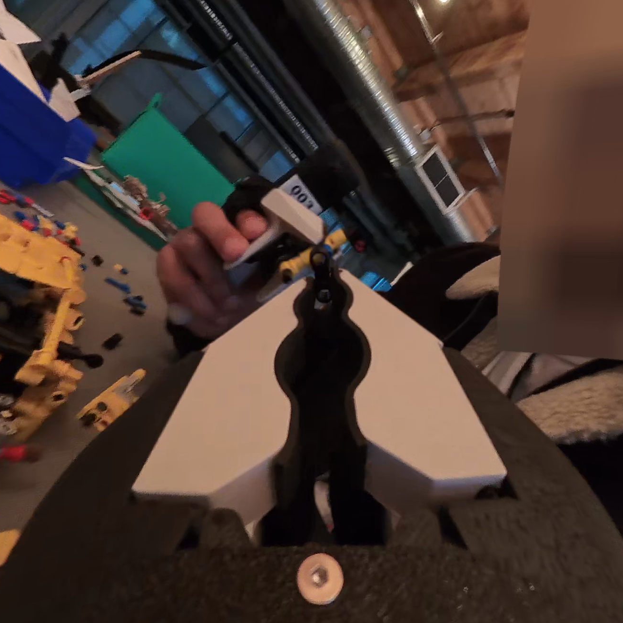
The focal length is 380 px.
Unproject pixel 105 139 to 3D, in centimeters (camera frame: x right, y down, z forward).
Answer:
(-140.4, -118.7, 272.3)

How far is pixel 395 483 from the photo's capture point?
0.222 ft

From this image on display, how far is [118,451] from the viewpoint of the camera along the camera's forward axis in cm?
7.2

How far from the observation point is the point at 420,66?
4.04 meters

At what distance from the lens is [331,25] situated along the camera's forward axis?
129.60 inches

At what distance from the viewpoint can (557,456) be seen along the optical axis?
0.07m

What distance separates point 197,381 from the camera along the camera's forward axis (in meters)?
0.09

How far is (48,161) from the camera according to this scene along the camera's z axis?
18.17 inches

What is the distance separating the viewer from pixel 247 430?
75 millimetres

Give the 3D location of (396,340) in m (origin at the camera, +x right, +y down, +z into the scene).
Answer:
(0.022, 0.007, 0.098)

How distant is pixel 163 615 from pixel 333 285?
9.9 cm

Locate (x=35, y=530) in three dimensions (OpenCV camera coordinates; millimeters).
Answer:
(-42, 33, 61)

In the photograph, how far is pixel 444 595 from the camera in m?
0.05

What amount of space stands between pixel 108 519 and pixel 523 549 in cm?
6.3
